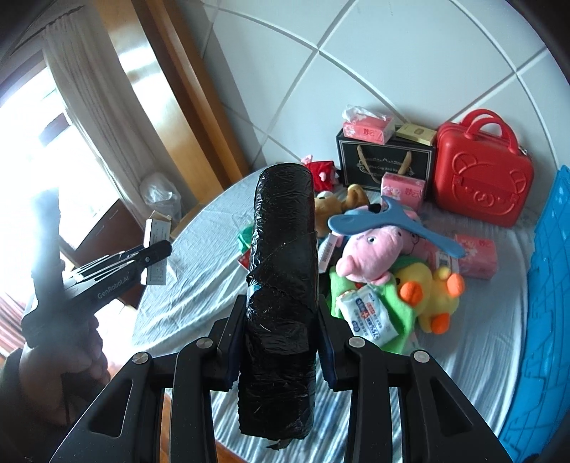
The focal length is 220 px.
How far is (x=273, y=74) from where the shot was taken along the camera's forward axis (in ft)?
1.91

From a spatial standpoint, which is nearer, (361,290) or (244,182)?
(361,290)

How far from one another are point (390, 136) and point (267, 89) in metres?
0.46

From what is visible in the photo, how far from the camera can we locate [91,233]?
117.8 cm

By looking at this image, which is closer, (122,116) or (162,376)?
(162,376)

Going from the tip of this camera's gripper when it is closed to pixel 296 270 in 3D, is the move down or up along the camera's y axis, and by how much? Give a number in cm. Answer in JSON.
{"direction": "up", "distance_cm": 2.5}

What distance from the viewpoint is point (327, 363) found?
0.241 ft

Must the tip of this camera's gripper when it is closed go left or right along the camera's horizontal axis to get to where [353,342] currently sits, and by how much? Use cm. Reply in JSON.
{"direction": "right", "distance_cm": 2.6}

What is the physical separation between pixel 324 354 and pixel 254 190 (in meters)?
0.78

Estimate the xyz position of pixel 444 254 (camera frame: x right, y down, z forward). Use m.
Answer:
(0.334, 0.020, 0.371)

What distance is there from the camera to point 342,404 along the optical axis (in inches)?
12.22

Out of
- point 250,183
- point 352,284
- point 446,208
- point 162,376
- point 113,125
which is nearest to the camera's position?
point 162,376

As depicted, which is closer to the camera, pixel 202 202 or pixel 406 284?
pixel 406 284

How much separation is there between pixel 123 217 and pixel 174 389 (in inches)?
70.20

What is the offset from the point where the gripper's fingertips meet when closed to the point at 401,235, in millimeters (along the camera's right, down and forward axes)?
(186, -51, 187)

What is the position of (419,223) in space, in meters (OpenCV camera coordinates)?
(0.297, -0.047, 0.418)

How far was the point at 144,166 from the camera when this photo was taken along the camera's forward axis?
131.9 centimetres

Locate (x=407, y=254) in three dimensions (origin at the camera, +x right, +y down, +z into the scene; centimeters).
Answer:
(23.4, 1.8, 36.9)

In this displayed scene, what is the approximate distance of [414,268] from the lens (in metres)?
0.34

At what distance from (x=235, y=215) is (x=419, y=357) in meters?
0.72

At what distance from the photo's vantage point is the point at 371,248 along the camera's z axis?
0.33 meters

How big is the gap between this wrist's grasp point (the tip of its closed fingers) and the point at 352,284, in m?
0.29

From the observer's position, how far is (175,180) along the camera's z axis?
1.35 m

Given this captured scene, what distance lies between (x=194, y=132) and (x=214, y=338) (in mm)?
910

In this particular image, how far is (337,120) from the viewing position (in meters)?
0.63

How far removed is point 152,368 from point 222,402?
35.9cm

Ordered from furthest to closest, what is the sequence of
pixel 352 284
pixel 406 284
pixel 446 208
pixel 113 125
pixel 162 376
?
pixel 113 125
pixel 446 208
pixel 352 284
pixel 406 284
pixel 162 376
